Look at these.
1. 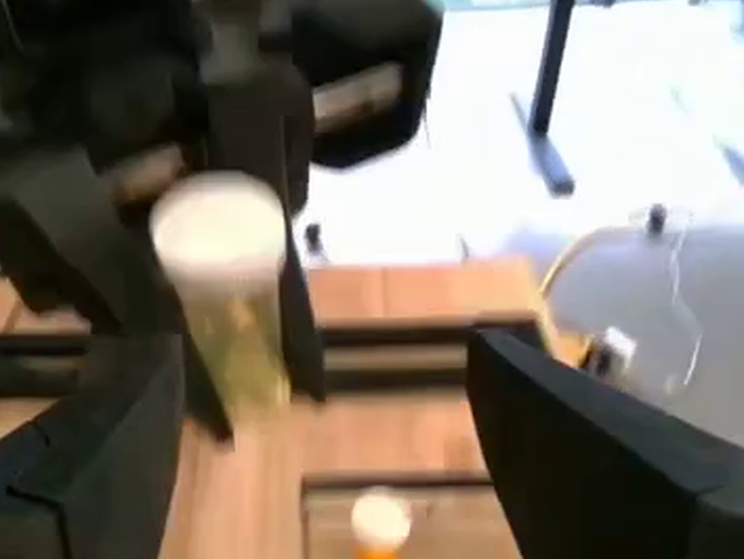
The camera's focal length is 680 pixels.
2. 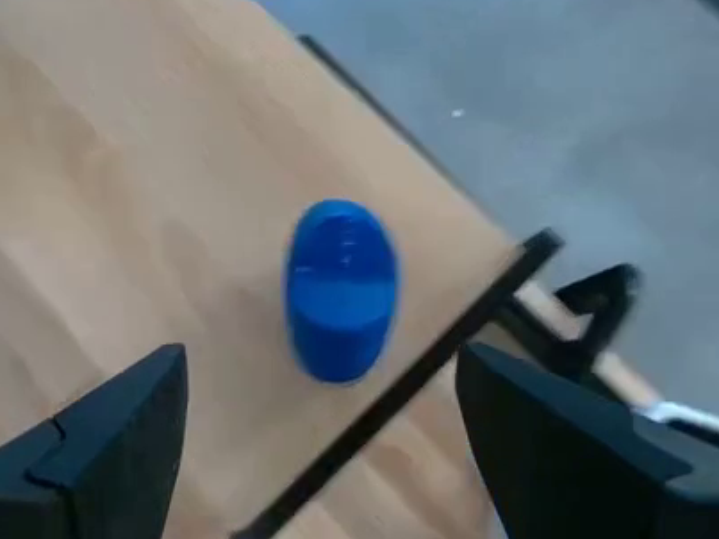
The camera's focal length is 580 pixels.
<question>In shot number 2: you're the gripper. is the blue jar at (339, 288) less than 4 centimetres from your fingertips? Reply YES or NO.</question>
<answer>NO</answer>
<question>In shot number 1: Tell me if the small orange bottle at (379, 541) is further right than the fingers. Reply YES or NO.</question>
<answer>YES</answer>
